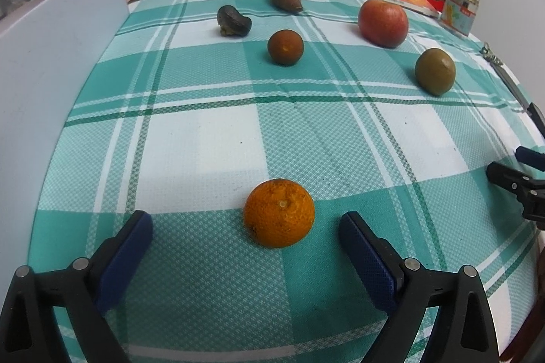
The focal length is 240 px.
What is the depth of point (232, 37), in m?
0.236
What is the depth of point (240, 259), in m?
0.102
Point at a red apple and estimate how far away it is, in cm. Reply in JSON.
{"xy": [383, 23], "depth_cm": 21.2}
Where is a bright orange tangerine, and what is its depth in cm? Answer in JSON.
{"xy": [279, 213], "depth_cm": 9.4}
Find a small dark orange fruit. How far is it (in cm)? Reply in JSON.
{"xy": [284, 47], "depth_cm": 18.3}
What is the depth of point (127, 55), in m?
0.224
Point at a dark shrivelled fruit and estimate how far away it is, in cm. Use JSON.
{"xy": [234, 20], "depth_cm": 21.4}
